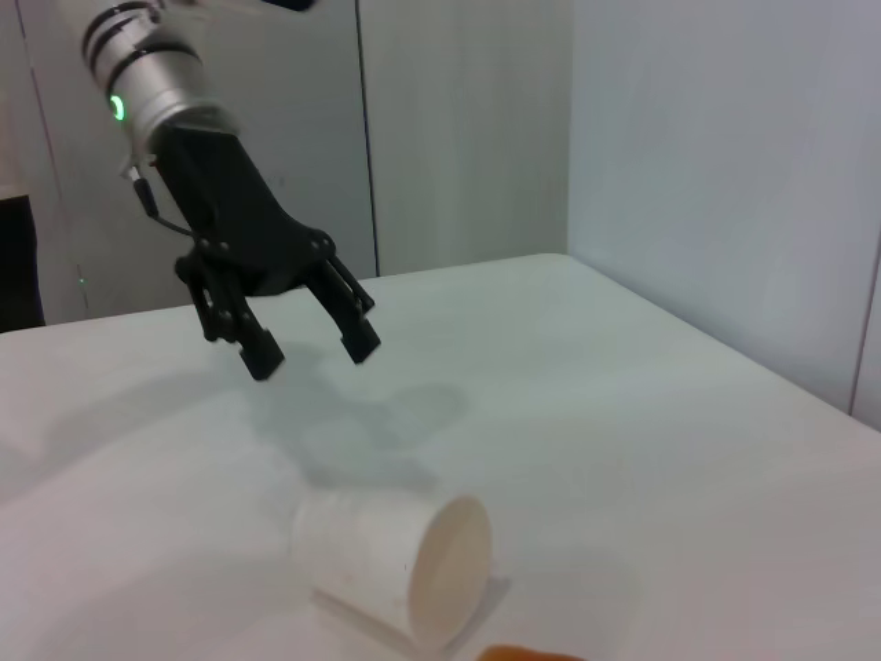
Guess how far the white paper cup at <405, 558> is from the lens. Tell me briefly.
Approximately 0.418 m.
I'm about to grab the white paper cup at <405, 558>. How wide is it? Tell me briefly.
Probably around 0.066 m.
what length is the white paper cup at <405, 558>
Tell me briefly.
Estimated 0.104 m.
